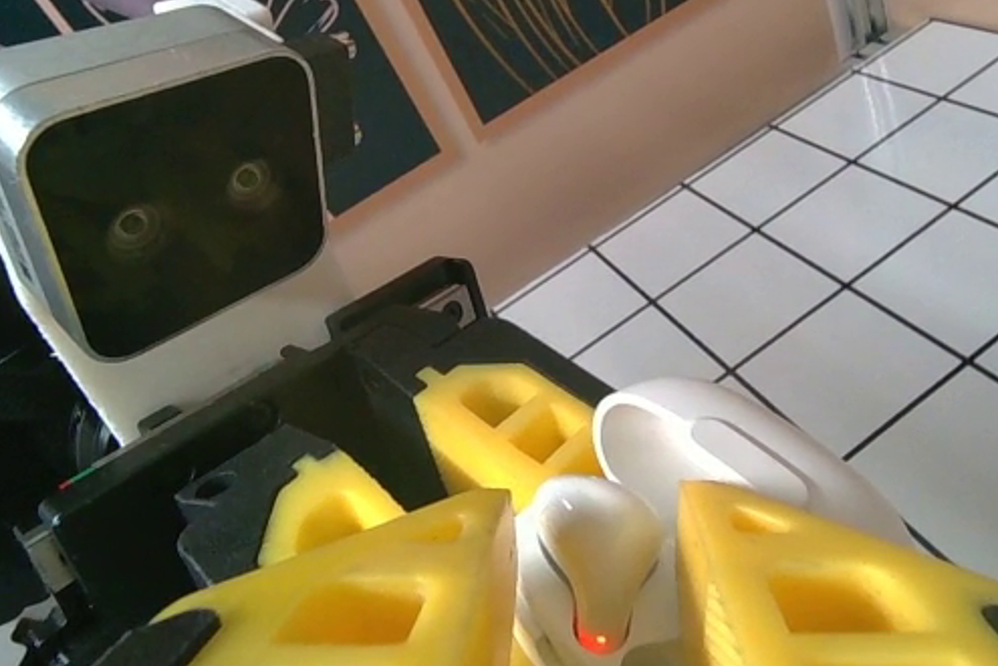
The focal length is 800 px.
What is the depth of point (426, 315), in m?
0.158
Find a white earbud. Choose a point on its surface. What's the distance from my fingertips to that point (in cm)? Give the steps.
Where the fingertips would meet: at (597, 528), depth ≈ 9.3 cm
White earbud: at (601, 533), depth ≈ 9.4 cm
Forward = object depth − fingertip depth = 9.4 − 9.3 = 0.1 cm
Right of the fingertips ≈ 0.0 cm
Down from the fingertips ≈ 0.1 cm
Total distance = √(forward² + right² + down²) = √(0.1² + 0.0² + 0.1²) = 0.1 cm
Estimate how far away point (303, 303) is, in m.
0.155
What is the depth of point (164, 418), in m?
0.140
